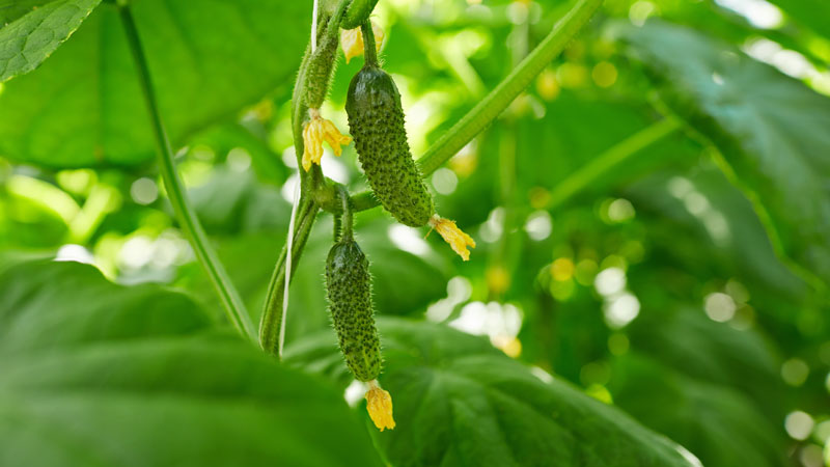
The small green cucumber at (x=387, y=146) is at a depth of 17.6 in.
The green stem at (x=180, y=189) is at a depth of 21.0 in.
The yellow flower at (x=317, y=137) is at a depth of 17.1 in.
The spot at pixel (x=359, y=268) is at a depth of 17.8 in.
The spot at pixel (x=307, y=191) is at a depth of 18.3 in.
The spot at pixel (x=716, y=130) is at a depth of 24.3 in.
